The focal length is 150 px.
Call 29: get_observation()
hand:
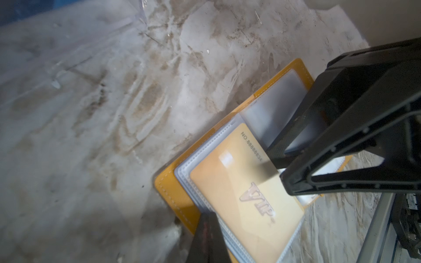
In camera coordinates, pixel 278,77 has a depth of 135 millimetres.
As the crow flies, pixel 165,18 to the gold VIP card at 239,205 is 147 millimetres.
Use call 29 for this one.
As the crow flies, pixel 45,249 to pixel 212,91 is 131 millimetres.
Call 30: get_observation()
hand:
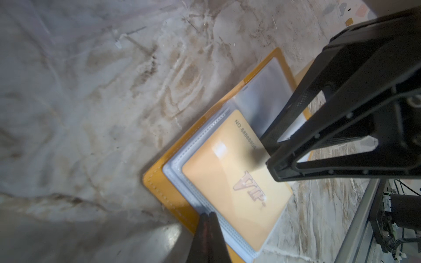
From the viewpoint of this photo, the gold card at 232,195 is 100 millimetres away.
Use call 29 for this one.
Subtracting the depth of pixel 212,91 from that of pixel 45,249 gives -64 millimetres.
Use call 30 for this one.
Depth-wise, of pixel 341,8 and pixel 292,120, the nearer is pixel 292,120.
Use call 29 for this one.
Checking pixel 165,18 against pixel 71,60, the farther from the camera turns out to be pixel 165,18.
